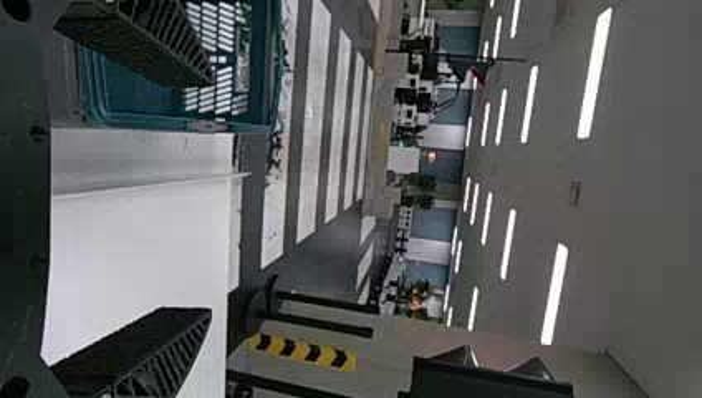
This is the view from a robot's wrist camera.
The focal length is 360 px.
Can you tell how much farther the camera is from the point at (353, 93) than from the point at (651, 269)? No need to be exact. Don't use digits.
Two hundred fifty-one centimetres.
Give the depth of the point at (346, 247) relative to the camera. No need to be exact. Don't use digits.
Five hundred seventy-six centimetres.
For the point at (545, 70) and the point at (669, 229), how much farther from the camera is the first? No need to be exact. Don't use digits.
Three hundred six centimetres.
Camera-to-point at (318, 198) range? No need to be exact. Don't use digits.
Three hundred ninety-five centimetres.
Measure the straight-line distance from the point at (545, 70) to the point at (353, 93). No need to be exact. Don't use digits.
Two hundred ninety-seven centimetres.
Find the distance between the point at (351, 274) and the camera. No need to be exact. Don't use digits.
Six hundred forty-five centimetres.
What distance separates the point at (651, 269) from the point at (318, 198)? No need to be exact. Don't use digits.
Two hundred eighty-nine centimetres.
